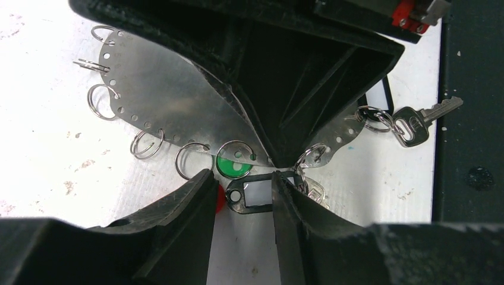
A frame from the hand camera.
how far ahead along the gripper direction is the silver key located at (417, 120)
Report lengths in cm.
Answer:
roughly 3.6 centimetres
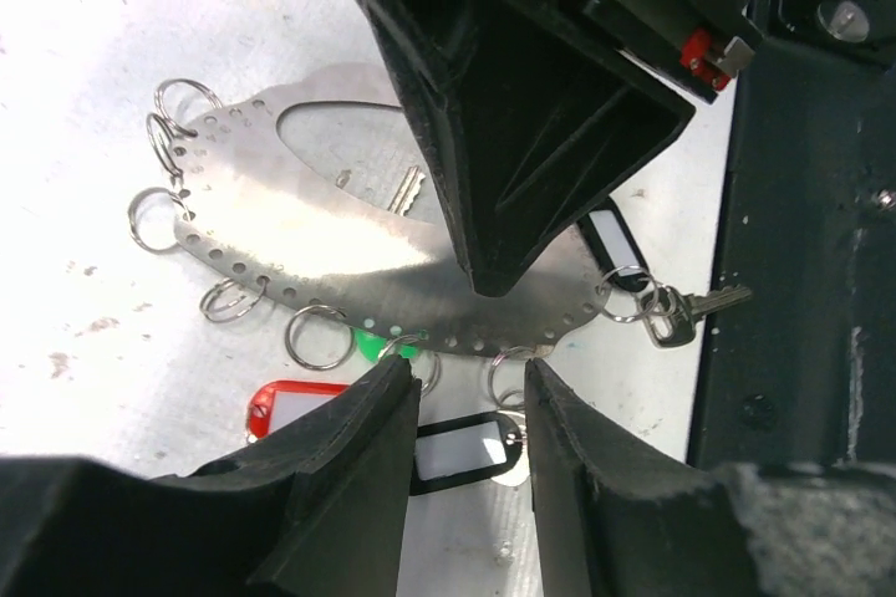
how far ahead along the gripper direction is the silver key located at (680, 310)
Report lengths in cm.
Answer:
roughly 5.6 centimetres
